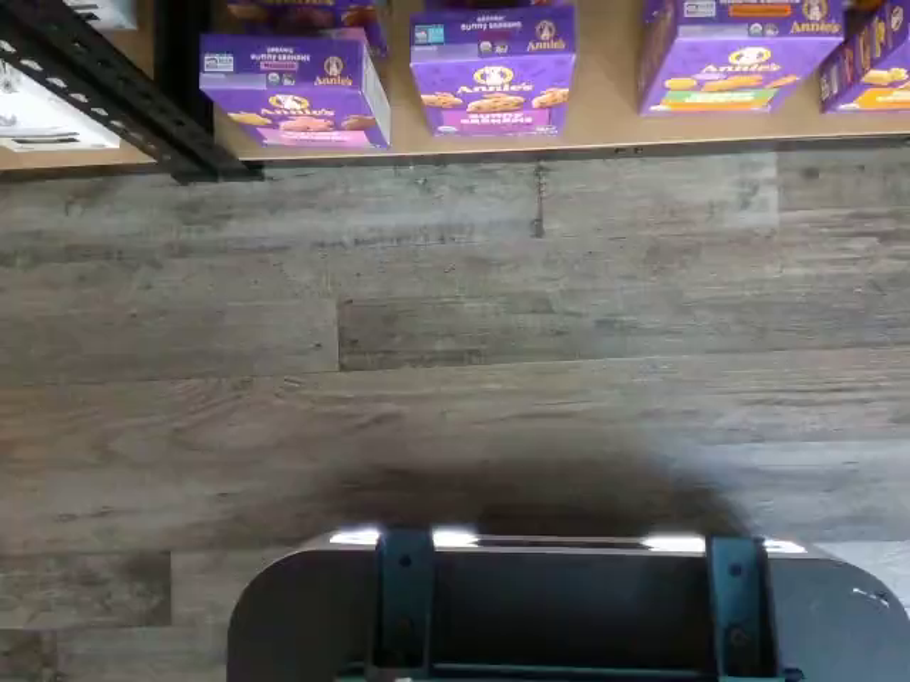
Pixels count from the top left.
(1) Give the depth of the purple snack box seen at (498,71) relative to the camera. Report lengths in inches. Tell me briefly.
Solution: Estimated at 29.1 inches.
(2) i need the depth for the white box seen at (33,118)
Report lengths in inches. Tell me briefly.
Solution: Estimated at 32.6 inches.
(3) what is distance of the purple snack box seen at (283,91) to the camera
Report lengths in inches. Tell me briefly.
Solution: Roughly 28.7 inches.
